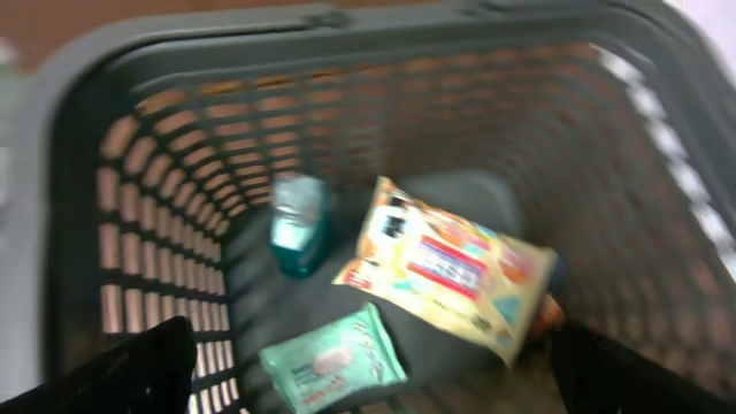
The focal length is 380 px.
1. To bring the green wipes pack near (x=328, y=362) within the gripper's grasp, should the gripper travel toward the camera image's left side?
yes
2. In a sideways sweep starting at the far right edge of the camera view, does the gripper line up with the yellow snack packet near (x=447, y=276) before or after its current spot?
before
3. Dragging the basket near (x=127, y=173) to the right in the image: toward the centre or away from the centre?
toward the centre
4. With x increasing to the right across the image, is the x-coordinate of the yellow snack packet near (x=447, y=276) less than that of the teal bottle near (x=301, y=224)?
no
